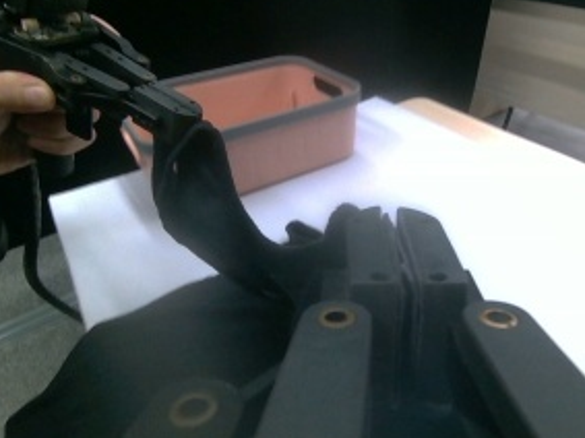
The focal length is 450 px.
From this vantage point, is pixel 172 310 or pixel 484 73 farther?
pixel 484 73

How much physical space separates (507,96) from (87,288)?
5.481ft

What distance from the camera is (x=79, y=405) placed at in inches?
12.95

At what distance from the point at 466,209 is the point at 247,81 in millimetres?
360

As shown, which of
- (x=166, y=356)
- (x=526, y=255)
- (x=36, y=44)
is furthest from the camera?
(x=526, y=255)

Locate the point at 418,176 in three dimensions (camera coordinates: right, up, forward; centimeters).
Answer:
(15.4, 5.1, 53.0)

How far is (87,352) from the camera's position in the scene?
1.193 ft

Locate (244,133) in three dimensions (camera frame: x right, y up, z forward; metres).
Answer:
(-0.048, 0.090, 0.478)

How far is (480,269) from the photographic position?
39.2 centimetres

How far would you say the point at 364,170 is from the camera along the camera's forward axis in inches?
21.72

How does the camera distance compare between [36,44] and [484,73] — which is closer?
[36,44]

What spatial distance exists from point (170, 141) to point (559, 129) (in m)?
2.176

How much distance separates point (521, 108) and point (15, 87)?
172.1 cm

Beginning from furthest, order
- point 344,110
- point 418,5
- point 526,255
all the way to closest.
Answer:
point 418,5
point 344,110
point 526,255

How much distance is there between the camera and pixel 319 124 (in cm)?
52.1

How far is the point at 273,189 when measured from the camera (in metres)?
0.532

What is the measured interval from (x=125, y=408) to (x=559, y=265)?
37.4 cm

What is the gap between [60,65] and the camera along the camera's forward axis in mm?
267

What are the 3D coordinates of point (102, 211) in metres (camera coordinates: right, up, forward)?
(-0.207, 0.008, 0.523)

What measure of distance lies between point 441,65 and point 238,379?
140.7 centimetres

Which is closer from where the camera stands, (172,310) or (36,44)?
(36,44)

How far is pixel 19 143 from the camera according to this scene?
0.328m

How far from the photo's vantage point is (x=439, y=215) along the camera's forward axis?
0.463 m
